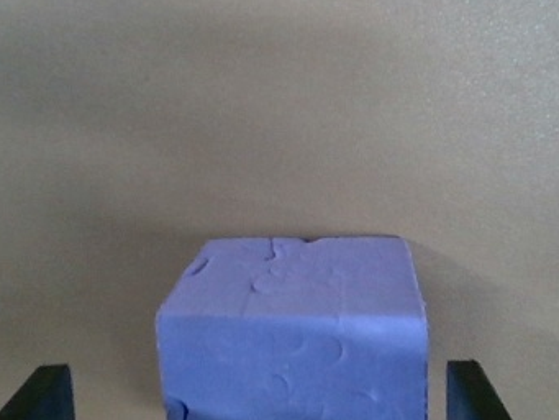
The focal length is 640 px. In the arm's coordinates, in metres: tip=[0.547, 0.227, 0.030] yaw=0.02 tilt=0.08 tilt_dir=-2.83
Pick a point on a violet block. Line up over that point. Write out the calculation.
Violet block: at (294, 338)
Where the gripper would land: (262, 371)
Gap right in the picture ≈ 0.010 m
Gap up in the picture ≈ 0.023 m
Picture right, in the arm's axes = (cos(yaw), sin(yaw)) = (cos(0.02), sin(0.02)) = (1.000, 0.020)
Picture up, in the arm's axes = (-sin(yaw), cos(yaw)) = (-0.020, 1.000)
Move = gap right · picture right + gap up · picture up = 0.010 · (1.000, 0.020) + 0.023 · (-0.020, 1.000) = (0.010, 0.023) m
New position = tip + move = (0.547, 0.227) + (0.010, 0.023) = (0.557, 0.250) m
Distance to move = √(0.010² + 0.023²) = 0.025 m
Lined up before the move (within 0.02 m)? 0.025 ≥ 0.02, so no
